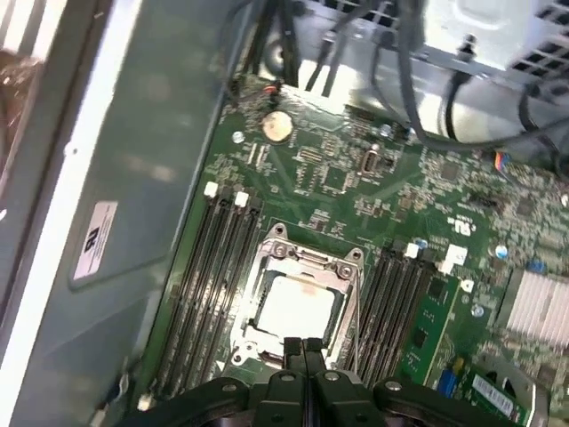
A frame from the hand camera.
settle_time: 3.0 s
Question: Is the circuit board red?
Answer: No, the board is green.

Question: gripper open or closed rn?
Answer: Looks closed

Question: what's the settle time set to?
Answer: 3.0 s

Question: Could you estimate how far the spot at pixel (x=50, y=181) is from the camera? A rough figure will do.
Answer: 94 mm

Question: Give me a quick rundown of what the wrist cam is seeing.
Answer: The camera looks down at a green circuit board inside a metal chassis, with a processor socket flanked by banks of dark memory slots. A silver heatsink sits on the right and black cables run across the top. The black gripper shows at the bottom edge.

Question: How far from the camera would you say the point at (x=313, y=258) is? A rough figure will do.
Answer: 237 mm

